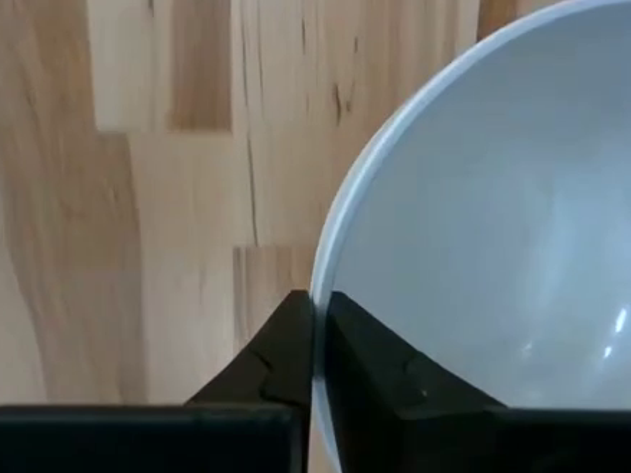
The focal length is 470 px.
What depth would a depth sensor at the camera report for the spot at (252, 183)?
The spot at (252, 183) sits about 16.4cm away.

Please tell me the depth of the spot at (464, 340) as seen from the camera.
It's 14.4cm away.

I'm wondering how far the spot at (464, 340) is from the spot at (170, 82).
Estimated: 12.4cm.

